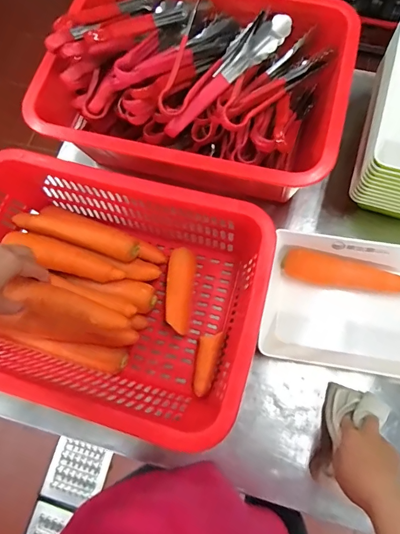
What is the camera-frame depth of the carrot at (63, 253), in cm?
56.6
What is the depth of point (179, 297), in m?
0.59
